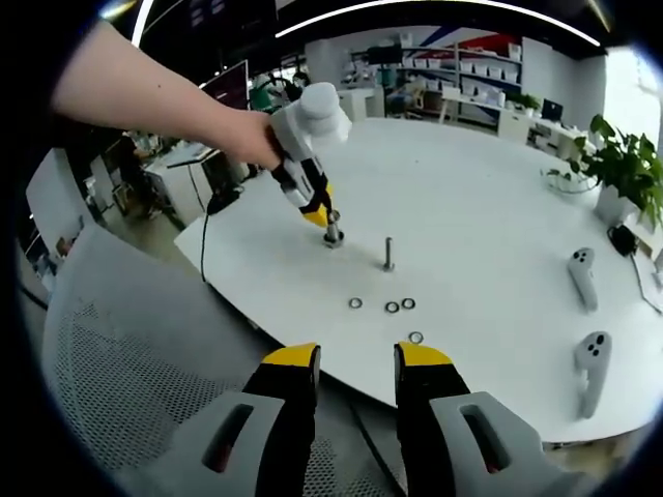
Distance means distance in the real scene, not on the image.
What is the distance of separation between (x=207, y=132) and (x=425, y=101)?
5.471 m

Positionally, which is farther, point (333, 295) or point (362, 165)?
point (362, 165)

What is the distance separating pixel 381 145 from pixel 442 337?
687mm

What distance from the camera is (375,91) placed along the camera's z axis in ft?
10.531

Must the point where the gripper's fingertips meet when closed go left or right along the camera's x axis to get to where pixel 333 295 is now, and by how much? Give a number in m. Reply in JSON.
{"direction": "left", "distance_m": 0.033}

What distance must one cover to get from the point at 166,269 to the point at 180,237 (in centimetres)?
12.1

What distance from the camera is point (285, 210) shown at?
49.0 centimetres

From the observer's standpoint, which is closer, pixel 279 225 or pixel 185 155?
pixel 279 225

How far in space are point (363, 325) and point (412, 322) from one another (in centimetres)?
6.5

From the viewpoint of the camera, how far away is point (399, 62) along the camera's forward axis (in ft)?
8.882

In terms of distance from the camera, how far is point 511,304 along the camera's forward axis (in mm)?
249

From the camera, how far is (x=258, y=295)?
1.063 feet

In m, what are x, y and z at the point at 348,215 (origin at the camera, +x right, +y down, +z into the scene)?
(0.001, -0.065, 0.441)

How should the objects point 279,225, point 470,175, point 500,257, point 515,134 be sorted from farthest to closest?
point 515,134 → point 470,175 → point 279,225 → point 500,257

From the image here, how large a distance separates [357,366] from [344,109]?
373.8 centimetres

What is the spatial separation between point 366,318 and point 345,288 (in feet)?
0.192

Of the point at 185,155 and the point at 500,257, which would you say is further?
the point at 185,155

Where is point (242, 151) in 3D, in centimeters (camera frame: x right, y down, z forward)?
(-11.5, -10.5, 20.3)

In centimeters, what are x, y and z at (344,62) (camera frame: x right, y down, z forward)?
(-9.1, -450.3, 391.0)

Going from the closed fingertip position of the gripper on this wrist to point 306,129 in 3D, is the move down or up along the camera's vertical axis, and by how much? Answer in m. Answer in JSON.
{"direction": "up", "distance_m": 0.172}

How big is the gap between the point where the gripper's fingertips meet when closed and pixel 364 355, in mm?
136

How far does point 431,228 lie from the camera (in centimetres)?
38.6

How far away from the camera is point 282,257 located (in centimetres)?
38.0

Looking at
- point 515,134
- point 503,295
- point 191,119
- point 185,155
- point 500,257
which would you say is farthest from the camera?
point 515,134

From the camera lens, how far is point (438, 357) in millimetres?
87

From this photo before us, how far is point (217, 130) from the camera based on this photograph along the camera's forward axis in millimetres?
172

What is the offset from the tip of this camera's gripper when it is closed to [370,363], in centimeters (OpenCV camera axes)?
(1.5, 8.2, 10.5)
